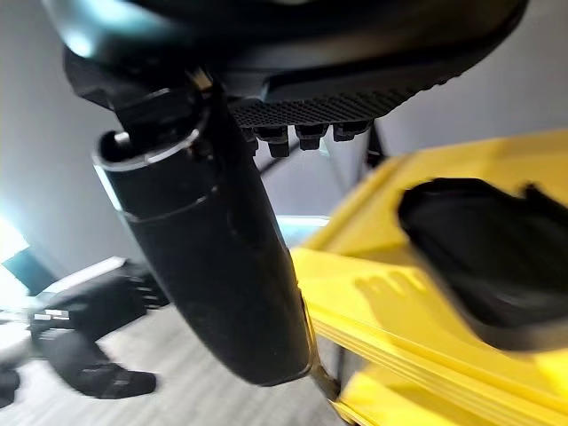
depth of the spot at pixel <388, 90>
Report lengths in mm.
About 59 mm
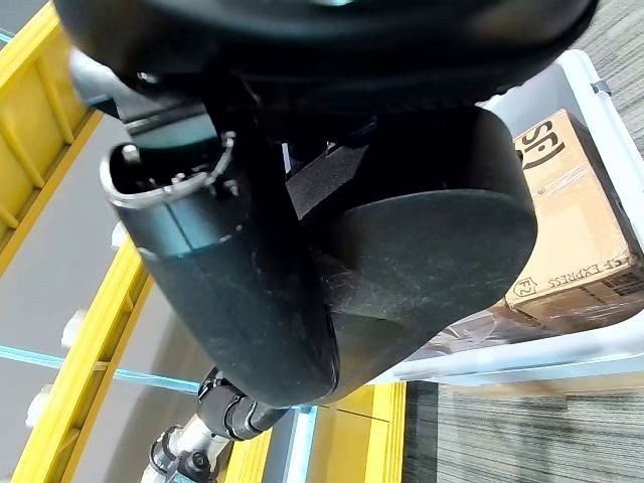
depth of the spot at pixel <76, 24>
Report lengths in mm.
About 42 mm
